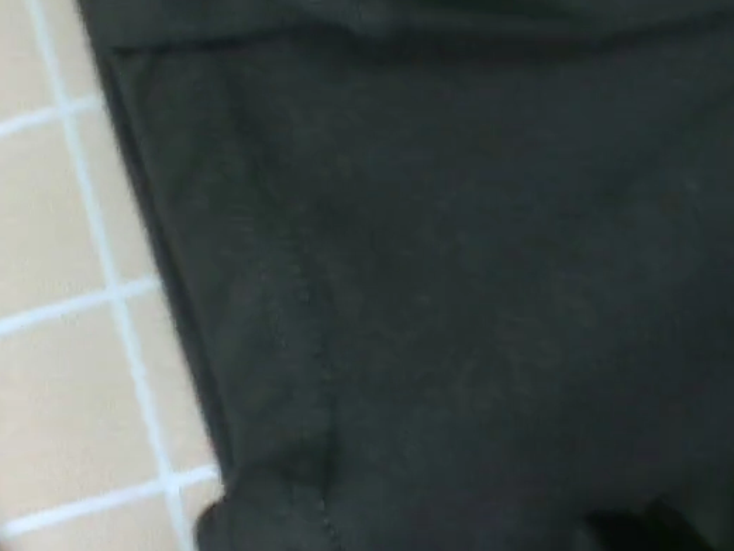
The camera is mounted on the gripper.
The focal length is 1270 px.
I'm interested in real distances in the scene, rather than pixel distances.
[request] How much is the distance from point (162, 244) to point (624, 312)?
[reply] roughly 8.4 centimetres
[request] How much is the distance from point (162, 223) to point (526, 488)?
[reply] roughly 8.1 centimetres
[request] How much is the distance from point (454, 236) to point (596, 310)?
[reply] roughly 2.8 centimetres
[request] Looking at this photo, what's the depth of point (596, 310)?
[reply] roughly 22.3 centimetres
[request] Work out how far point (526, 488) is from the camera's viewpoint.
[reply] roughly 22.3 centimetres
[request] the depth at point (162, 244)?
[reply] roughly 23.6 centimetres
